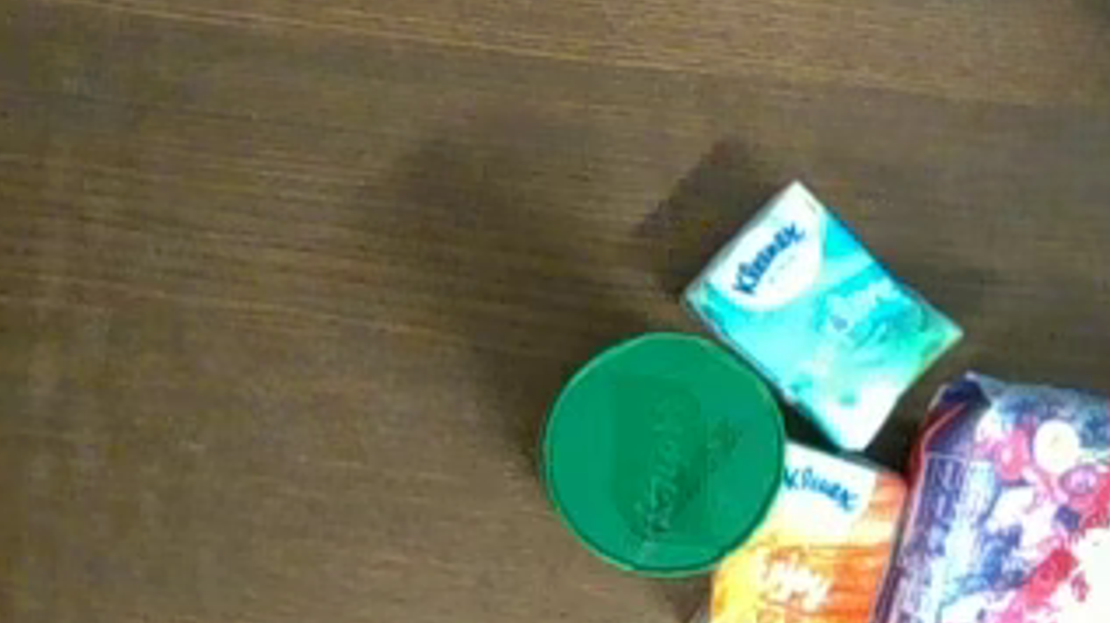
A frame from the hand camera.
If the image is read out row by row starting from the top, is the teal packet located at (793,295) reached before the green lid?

yes

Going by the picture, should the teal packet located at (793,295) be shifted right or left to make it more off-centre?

right

